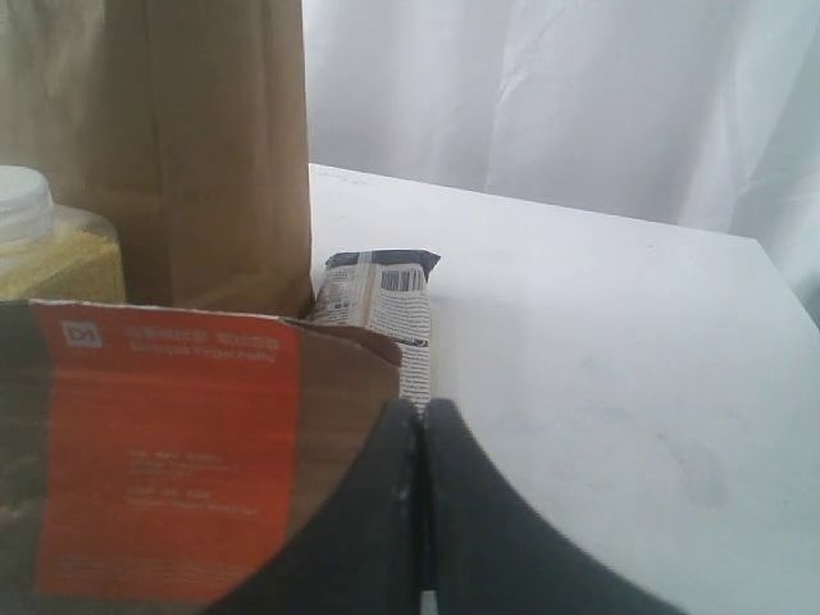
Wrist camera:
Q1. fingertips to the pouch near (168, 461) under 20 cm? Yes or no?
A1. yes

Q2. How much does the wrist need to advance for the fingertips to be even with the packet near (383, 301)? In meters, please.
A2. 0.322 m

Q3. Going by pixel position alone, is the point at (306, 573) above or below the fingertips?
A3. below

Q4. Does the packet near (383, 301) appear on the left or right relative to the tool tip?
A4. left

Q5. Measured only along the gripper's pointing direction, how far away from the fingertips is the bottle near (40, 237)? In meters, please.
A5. 0.166 m

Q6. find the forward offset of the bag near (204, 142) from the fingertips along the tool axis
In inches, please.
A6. 9.1 in

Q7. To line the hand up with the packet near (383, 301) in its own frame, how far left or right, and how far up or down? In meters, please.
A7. 0.016 m to the left, 0.101 m down

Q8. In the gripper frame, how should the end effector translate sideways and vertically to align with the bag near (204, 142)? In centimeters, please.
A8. 10.4 cm to the left, 2.5 cm up

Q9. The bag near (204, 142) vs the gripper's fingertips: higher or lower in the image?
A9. higher

